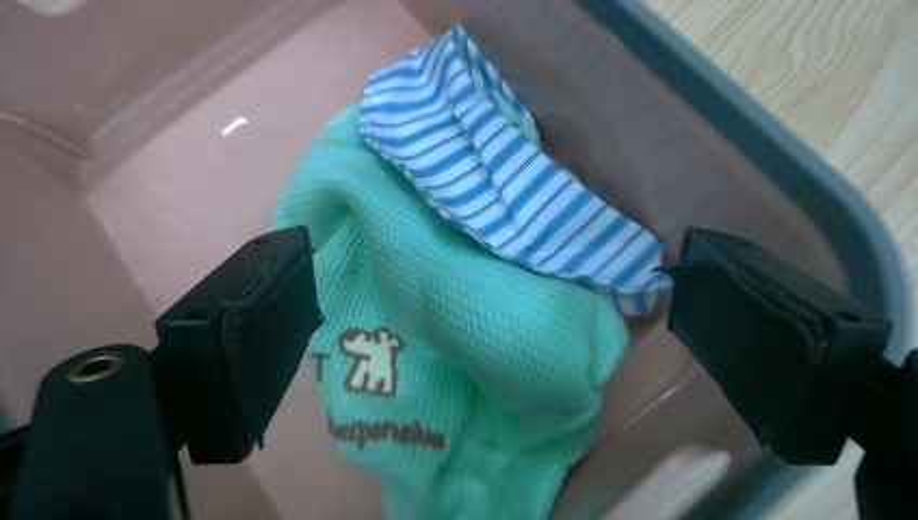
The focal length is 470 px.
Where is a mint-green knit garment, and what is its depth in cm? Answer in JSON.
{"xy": [466, 349], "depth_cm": 12.7}
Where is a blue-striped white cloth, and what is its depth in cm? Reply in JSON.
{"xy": [447, 124], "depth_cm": 17.8}
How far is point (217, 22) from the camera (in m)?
0.224
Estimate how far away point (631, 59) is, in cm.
13.6
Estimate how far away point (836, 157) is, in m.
0.199
